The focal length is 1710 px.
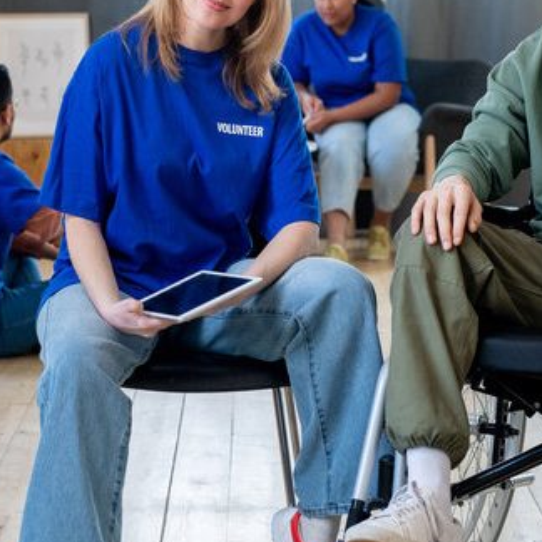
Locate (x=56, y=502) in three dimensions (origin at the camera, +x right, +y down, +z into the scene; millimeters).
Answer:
(-260, 279, 2087)

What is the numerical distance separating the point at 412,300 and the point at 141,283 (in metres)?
0.44

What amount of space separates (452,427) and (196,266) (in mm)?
494

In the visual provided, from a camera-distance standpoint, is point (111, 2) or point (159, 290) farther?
point (111, 2)

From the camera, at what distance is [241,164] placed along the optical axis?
2439mm

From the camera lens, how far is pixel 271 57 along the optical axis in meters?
2.47

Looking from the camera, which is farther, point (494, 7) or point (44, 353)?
point (494, 7)

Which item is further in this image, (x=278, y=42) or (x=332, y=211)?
(x=332, y=211)

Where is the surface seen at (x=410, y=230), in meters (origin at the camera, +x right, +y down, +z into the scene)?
(0.18, -0.05, 2.21)

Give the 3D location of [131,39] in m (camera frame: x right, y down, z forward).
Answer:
(-0.20, -0.33, 2.44)

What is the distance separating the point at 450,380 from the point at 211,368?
34 cm

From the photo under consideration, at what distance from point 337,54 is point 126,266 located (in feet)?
12.1

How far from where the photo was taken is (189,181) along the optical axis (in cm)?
242

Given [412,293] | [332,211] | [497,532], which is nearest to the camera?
[412,293]

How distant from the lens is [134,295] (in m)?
2.38

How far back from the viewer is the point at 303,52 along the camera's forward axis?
237 inches

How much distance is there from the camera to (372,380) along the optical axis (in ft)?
7.47

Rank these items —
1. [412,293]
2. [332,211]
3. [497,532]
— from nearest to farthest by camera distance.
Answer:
[412,293], [497,532], [332,211]

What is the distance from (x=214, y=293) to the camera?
7.56 ft

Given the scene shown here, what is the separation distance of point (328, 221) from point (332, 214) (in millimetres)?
28

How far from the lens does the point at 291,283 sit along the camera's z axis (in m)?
2.34

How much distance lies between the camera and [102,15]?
6.53 meters

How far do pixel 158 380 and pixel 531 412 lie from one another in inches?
19.6
